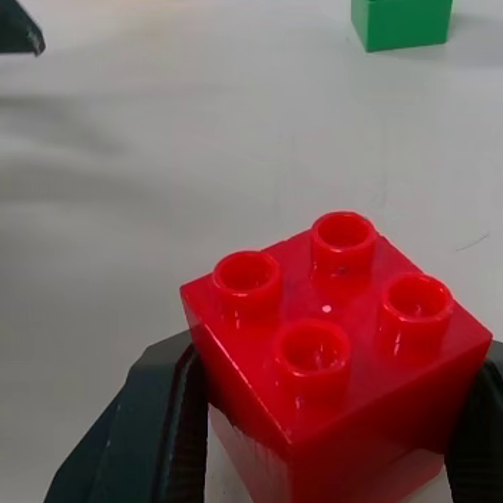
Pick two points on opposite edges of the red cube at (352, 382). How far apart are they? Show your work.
Real size ≈ 4.5 cm
Edge pixels: (276, 245), (413, 491)
Size in the image = √((413 − 276)² + (491 − 245)²) = 282 px
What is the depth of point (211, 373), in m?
0.089
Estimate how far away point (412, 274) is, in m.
0.077
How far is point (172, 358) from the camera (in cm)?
8.6
